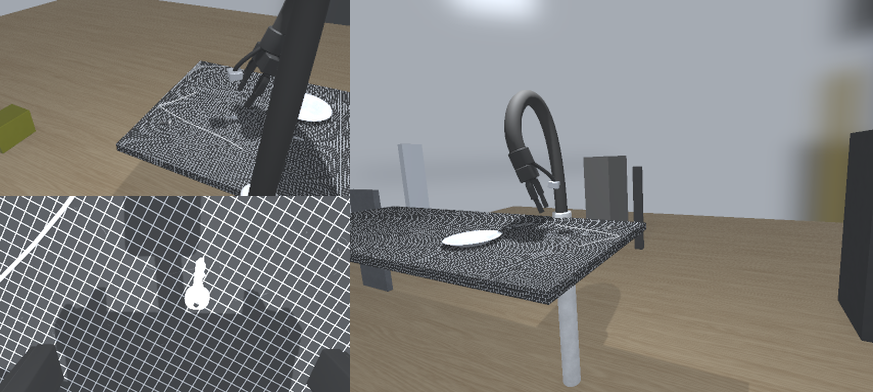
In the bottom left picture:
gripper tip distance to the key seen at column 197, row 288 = 90mm
